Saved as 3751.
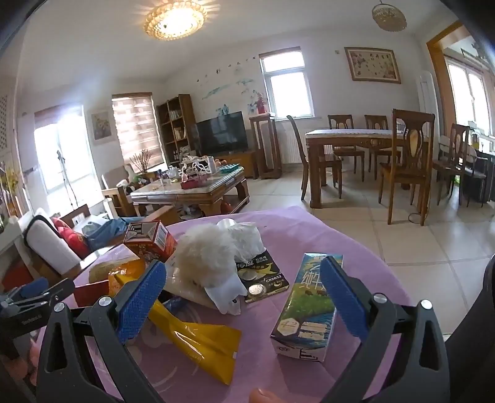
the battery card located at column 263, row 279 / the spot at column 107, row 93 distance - 4.27 m.
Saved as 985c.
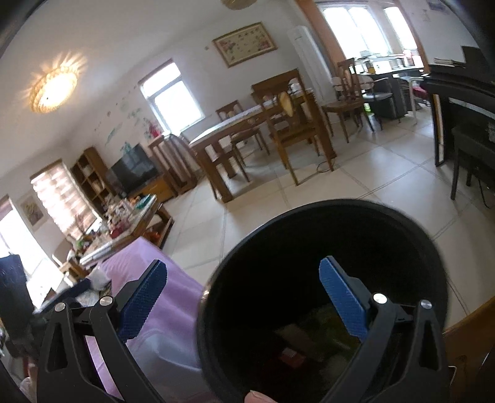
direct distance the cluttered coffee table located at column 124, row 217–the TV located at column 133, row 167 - 1.69 m.
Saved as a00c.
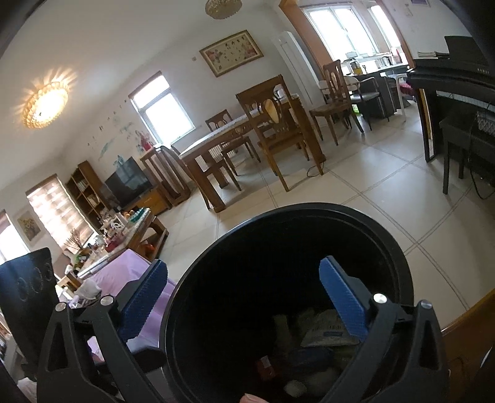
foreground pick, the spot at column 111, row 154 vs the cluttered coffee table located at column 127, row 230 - The cluttered coffee table located at column 127, row 230.
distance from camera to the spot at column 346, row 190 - 1.31 m.
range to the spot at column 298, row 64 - 2.32 m.
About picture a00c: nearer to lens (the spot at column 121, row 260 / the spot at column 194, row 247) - The spot at column 121, row 260.
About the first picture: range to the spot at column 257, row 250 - 0.28 m.
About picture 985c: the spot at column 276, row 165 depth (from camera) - 2.35 m.
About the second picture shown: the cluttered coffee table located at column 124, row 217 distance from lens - 1.98 m.
